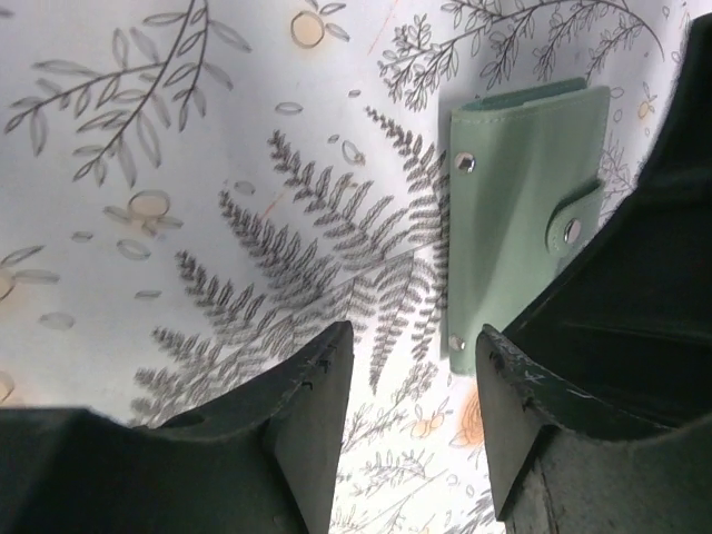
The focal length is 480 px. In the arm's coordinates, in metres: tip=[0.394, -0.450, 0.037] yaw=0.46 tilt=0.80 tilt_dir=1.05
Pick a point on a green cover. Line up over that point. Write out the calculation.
Green cover: pixel (528, 134)
Where the gripper would land: (372, 306)
Gap right in the image ≈ 0.052 m
Gap up in the image ≈ 0.055 m
Image right, in the arm's axes = (cos(yaw), sin(yaw)) = (cos(0.46), sin(0.46)) = (0.896, 0.444)
Image up, in the arm's axes = (-sin(yaw), cos(yaw)) = (-0.444, 0.896)
Move = gap right * image right + gap up * image up = 0.052 * (0.896, 0.444) + 0.055 * (-0.444, 0.896) = (0.022, 0.072) m
New position = tip + move = (0.394, -0.450) + (0.022, 0.072) = (0.416, -0.378) m
Length of the move = sqrt(0.022^2 + 0.072^2) = 0.075 m
Lined up before moving (within 0.02 m)? 0.075 >= 0.02, so no
